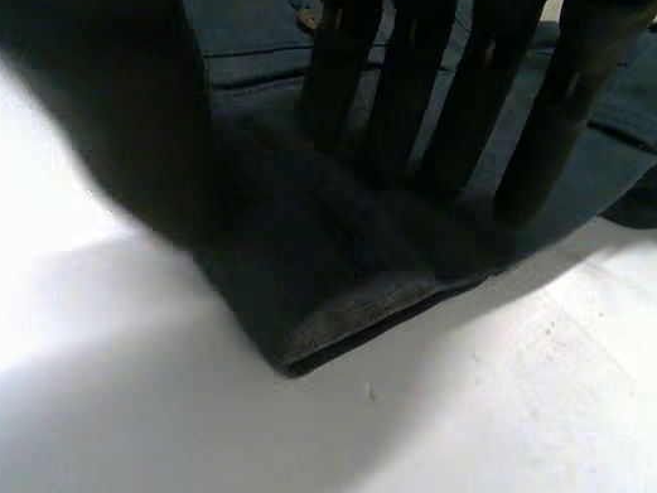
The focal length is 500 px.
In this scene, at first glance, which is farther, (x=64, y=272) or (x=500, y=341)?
(x=500, y=341)

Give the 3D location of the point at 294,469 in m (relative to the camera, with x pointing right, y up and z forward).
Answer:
(-0.007, -0.045, 0.100)

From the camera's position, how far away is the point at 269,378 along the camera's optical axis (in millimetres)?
112

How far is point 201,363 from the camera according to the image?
108mm

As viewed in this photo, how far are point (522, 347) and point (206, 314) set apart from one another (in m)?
0.100

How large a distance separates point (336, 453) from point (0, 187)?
9.8 centimetres

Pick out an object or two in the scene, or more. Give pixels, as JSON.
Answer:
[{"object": "garment", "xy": [329, 264]}]

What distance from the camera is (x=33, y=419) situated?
8.8 cm

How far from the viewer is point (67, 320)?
0.103 m

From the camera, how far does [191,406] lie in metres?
0.100

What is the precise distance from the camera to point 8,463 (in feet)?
0.270

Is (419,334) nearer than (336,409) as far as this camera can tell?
No

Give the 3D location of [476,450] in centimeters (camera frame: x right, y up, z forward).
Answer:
(3.6, -5.0, 12.1)

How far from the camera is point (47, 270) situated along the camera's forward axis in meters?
0.108

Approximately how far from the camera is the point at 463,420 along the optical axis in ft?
0.412

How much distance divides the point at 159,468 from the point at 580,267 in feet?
0.611

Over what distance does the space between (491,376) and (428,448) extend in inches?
1.42

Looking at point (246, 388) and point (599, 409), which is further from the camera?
point (599, 409)
